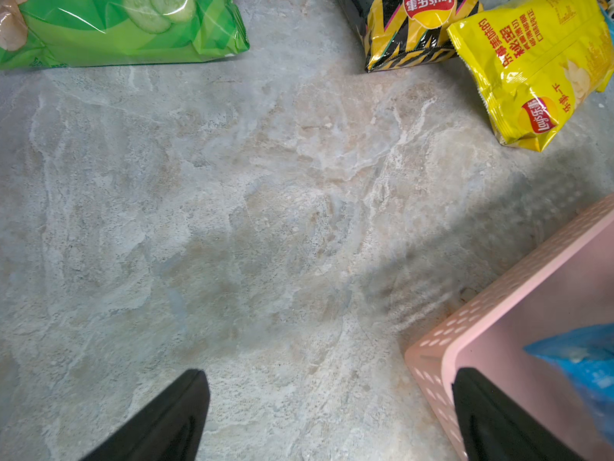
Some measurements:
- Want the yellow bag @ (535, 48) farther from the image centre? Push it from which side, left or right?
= left
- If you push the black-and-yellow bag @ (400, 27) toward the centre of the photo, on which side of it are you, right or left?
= right
